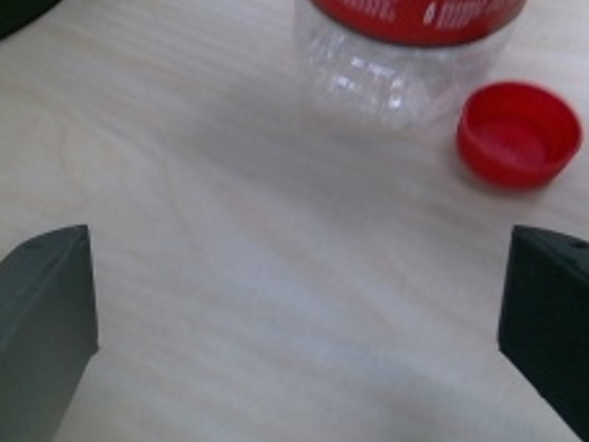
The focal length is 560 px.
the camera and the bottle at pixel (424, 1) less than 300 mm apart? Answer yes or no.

yes

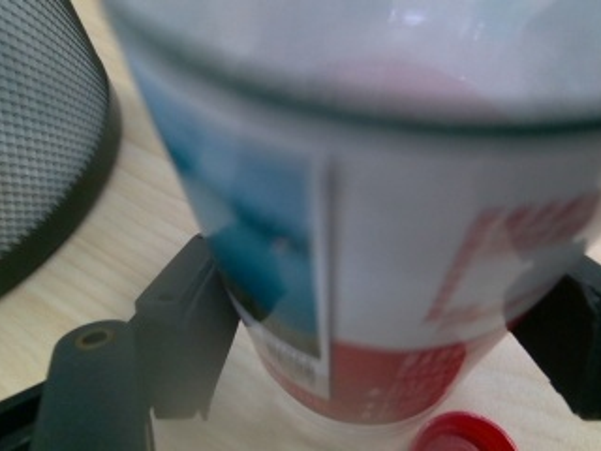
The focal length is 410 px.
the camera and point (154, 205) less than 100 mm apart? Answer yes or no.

no

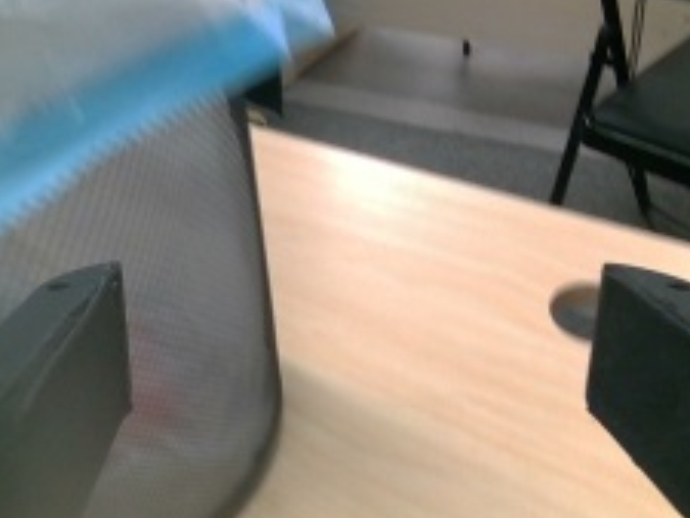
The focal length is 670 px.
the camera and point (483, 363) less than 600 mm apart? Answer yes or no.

yes

